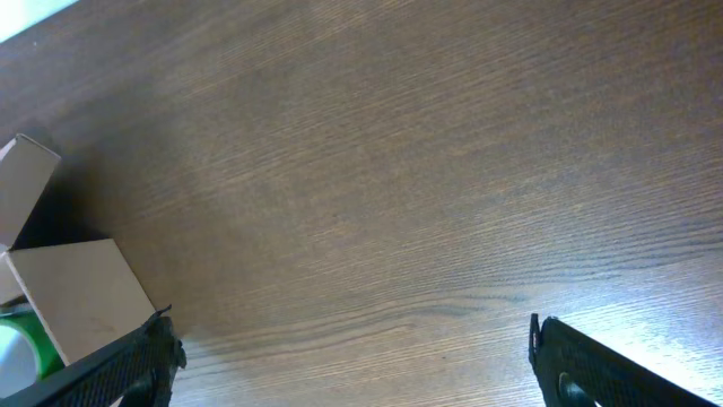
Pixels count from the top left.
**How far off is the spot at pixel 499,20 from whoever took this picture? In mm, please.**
307 millimeters

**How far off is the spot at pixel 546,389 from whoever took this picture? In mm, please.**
91 millimeters

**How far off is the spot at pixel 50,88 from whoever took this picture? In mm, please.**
408 millimeters

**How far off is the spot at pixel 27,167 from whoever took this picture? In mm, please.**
359 millimeters

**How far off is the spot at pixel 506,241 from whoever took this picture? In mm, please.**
312 millimeters

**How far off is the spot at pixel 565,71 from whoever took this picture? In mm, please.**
298 millimeters

